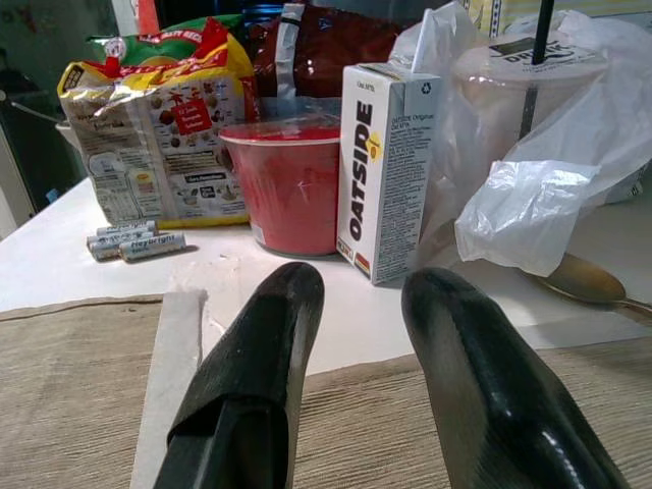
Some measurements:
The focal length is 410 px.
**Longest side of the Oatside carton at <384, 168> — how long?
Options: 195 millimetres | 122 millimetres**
122 millimetres

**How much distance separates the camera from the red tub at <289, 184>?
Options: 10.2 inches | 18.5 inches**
10.2 inches

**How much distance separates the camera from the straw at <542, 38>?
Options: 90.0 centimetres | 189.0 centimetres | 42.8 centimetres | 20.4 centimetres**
20.4 centimetres

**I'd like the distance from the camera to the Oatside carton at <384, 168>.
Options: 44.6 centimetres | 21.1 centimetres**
21.1 centimetres

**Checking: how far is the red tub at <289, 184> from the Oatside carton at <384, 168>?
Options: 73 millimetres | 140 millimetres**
73 millimetres

